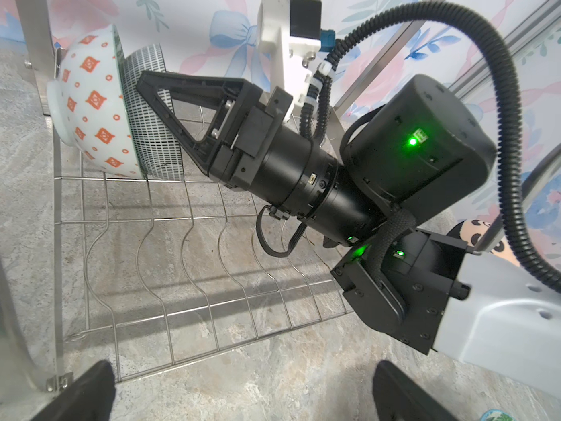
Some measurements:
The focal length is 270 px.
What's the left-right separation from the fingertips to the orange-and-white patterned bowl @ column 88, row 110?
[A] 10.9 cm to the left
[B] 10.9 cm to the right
A

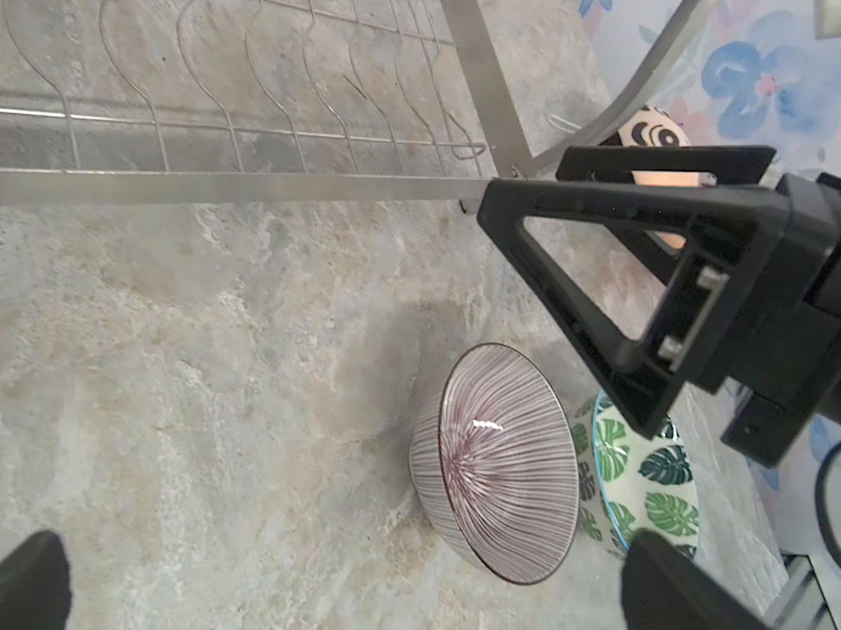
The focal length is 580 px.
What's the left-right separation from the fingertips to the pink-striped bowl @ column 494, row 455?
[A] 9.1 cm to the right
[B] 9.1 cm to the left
A

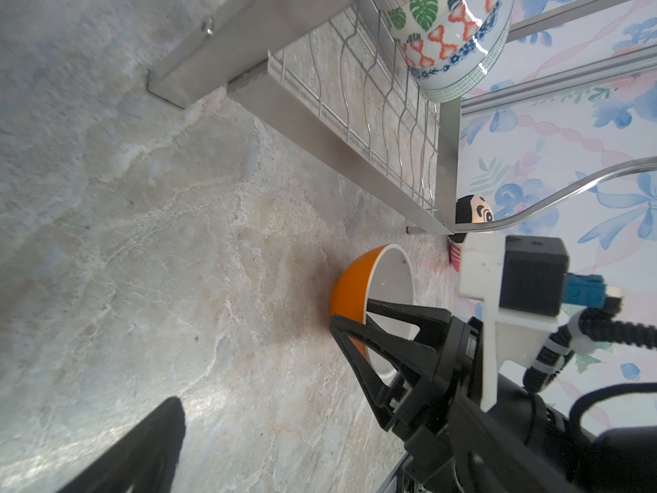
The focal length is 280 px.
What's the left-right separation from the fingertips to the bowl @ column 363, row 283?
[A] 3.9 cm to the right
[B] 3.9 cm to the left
A

